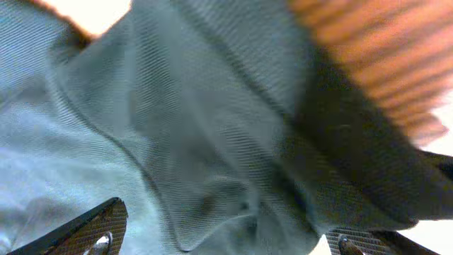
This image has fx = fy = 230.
Input: Are my fingertips within 90 mm of the grey garment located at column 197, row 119? True or false?
Output: True.
